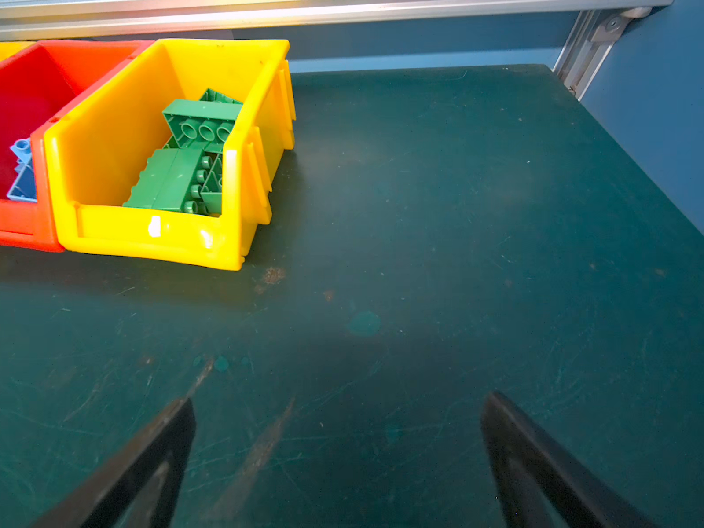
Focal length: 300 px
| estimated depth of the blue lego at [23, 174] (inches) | 7.0 |
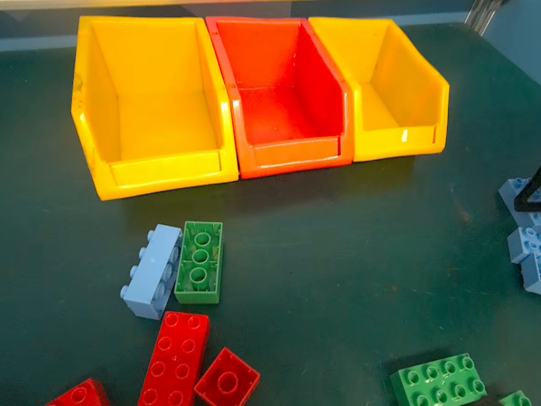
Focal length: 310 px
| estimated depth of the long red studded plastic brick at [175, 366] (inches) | 8.3 |
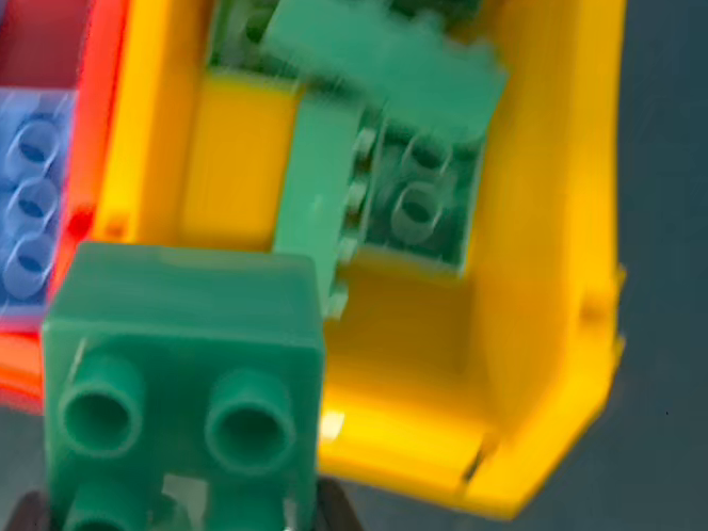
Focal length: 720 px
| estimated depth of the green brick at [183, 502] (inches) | 3.4 |
